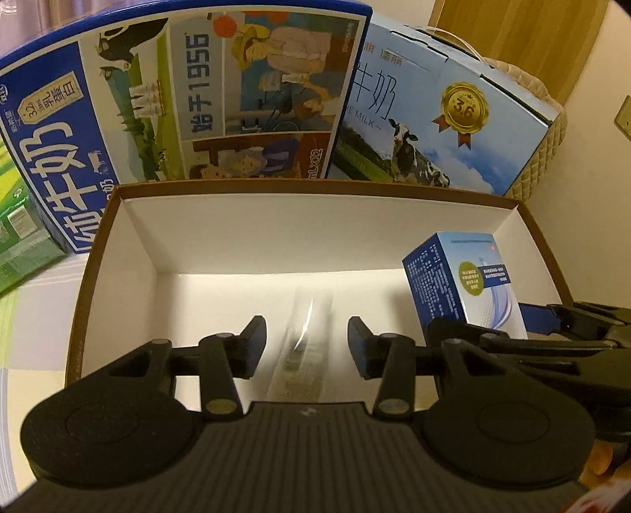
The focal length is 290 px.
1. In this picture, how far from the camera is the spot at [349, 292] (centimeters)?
27.7
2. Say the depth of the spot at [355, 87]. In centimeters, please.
28.7
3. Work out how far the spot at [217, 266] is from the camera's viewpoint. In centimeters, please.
25.4
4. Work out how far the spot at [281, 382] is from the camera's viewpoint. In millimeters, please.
222
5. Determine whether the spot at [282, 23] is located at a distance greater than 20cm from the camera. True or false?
False.
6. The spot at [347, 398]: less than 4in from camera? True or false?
False.
